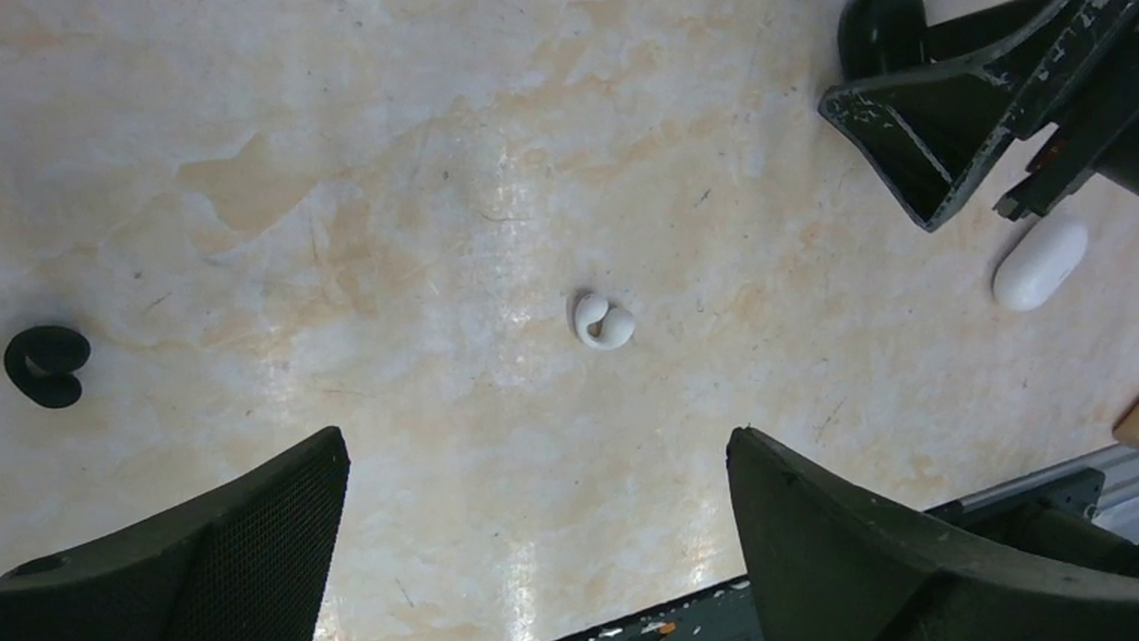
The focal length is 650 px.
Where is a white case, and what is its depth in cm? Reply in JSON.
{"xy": [1040, 264], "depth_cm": 39.0}
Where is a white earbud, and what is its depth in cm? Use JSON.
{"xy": [602, 320], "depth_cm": 28.8}
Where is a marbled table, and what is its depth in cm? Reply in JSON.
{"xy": [342, 152], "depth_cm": 22.6}
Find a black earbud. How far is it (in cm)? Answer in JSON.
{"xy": [45, 364], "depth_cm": 20.1}
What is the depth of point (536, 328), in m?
0.282
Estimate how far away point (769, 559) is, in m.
0.122
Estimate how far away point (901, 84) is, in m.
0.256
